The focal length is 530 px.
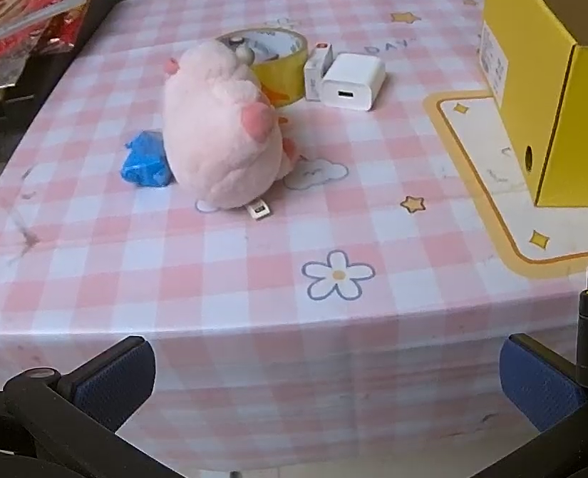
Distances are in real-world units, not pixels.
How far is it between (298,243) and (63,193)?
0.623 feet

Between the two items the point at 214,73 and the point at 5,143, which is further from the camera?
the point at 5,143

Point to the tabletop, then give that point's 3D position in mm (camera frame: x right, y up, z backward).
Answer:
[256,290], at (-21, -29, -299)

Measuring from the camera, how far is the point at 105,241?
337mm

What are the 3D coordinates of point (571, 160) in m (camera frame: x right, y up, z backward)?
(0.172, 0.048, -0.296)

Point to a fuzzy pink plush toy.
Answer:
(224, 126)

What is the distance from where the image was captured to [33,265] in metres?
0.325

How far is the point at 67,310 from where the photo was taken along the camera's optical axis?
0.975 ft

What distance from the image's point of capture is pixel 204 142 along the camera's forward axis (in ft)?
0.973

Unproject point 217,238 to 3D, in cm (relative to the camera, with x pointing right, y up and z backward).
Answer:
(-4.8, 0.0, -33.1)

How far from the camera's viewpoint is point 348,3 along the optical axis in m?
0.605

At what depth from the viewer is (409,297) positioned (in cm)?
28.6

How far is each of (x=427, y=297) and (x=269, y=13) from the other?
17.65 inches

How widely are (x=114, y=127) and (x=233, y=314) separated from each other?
0.239 meters

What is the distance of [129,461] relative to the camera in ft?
0.230

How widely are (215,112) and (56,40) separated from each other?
0.352 meters

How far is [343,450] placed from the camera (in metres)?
0.370

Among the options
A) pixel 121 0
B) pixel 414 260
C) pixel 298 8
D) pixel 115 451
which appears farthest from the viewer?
pixel 121 0

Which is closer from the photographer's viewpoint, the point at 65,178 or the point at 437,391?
the point at 437,391
